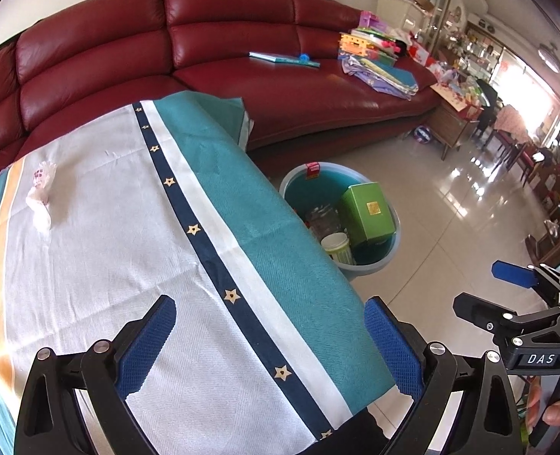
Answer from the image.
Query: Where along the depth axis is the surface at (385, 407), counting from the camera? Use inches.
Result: 21.6 in.
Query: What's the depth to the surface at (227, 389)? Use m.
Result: 0.168 m.
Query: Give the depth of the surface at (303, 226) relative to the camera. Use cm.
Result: 28.4 cm.
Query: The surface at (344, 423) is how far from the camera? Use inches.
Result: 6.9 in.
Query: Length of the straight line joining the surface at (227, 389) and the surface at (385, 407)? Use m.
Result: 0.712 m.
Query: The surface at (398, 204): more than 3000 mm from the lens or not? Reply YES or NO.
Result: NO.
